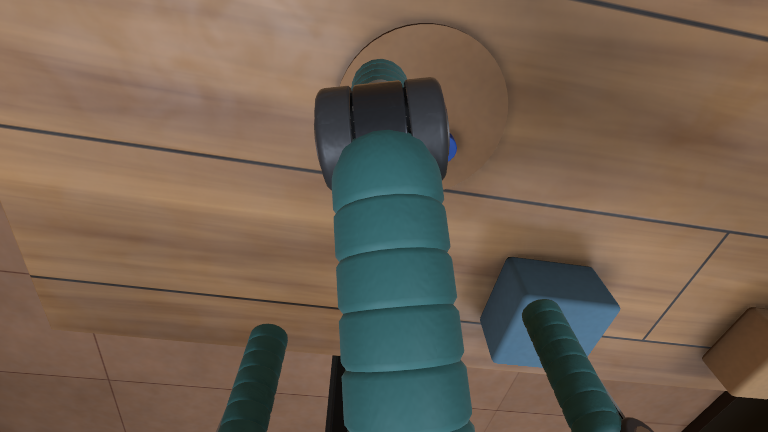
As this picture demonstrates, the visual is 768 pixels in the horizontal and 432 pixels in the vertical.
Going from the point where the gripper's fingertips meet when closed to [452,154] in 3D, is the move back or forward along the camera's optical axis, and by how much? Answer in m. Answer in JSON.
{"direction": "forward", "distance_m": 0.100}

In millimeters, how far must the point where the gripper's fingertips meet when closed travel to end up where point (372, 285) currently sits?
92

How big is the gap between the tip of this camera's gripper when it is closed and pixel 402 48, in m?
0.129

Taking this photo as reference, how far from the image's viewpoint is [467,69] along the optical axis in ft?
0.706

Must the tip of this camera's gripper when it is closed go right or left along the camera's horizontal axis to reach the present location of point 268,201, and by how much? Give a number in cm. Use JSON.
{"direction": "left", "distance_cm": 8.1}

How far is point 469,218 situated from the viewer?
27.5 cm

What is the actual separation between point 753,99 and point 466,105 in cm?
17.1

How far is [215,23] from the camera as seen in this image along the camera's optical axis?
0.204 metres

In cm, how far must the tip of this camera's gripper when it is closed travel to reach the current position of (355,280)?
9.1

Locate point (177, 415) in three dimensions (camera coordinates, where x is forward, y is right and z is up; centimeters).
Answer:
(175.1, -91.3, -88.2)

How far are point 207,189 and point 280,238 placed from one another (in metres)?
0.058

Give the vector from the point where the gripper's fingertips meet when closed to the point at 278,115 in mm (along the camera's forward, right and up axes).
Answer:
(99, -66, 74)

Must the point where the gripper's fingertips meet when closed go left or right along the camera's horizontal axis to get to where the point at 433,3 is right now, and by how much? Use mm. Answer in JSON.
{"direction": "right", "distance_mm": 21}

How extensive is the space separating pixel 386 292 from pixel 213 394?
6.349ft

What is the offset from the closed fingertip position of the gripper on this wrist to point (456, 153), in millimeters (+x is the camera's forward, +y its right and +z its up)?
(110, 40, 53)

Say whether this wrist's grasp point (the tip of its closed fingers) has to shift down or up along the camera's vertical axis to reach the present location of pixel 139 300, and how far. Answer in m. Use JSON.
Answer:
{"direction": "down", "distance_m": 0.051}

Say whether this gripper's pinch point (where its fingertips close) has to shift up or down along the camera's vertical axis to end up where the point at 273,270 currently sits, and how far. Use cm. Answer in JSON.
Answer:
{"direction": "down", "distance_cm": 2.6}

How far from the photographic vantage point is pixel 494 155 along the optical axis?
0.817ft

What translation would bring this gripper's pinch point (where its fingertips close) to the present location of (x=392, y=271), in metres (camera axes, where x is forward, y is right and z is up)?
(-0.091, -0.004, 0.009)

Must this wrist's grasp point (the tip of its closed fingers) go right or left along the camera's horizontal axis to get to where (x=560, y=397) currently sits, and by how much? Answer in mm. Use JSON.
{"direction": "right", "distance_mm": 48}
